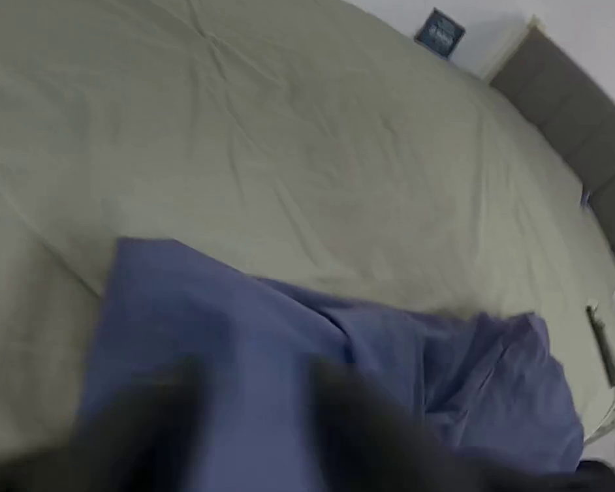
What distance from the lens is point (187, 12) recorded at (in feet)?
1.26

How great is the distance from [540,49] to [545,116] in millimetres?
276

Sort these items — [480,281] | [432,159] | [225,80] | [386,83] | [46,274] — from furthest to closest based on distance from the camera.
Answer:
1. [386,83]
2. [432,159]
3. [480,281]
4. [225,80]
5. [46,274]

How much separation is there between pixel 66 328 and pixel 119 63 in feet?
0.79

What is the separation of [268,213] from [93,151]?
0.14 meters

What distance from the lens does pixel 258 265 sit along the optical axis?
9.75 inches

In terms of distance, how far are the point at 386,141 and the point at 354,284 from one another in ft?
0.77

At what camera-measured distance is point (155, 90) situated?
0.916ft

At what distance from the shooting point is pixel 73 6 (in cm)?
28.0

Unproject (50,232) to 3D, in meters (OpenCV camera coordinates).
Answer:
(-0.145, -0.004, 0.176)

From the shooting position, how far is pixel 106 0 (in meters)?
0.32

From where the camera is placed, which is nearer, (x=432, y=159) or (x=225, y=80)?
(x=225, y=80)

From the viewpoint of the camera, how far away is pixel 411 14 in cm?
107.7

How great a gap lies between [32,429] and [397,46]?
994 mm

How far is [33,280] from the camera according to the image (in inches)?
6.25

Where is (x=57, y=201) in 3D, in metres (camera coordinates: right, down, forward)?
(-0.149, -0.023, 0.187)

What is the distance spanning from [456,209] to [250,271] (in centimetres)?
32.0

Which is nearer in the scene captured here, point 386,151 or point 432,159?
point 386,151

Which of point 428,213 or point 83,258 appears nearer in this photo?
point 83,258

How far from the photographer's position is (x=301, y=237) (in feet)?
0.93

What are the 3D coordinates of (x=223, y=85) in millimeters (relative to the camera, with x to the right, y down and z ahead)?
(-80, -157, 333)

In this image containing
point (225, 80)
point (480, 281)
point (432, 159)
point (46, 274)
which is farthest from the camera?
point (432, 159)

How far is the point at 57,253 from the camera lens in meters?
0.17
